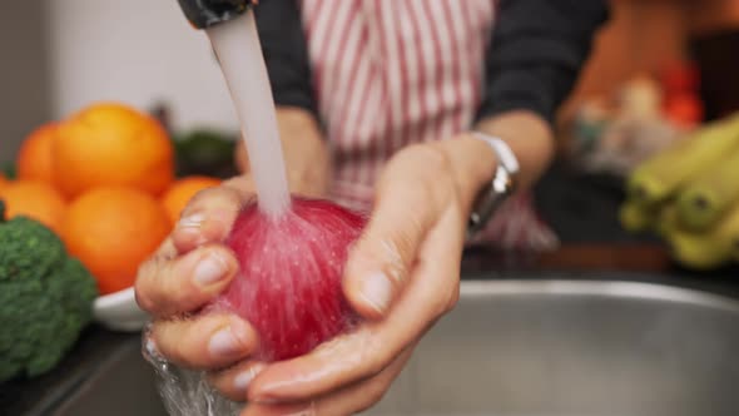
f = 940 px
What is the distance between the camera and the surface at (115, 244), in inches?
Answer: About 21.0 in
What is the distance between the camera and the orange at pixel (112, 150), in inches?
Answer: About 23.1 in
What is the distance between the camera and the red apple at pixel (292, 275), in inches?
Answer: About 15.7 in
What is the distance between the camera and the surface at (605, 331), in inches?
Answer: About 26.2 in
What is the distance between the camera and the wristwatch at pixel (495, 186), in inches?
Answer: About 22.9 in
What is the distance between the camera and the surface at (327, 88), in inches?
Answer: About 30.9 in
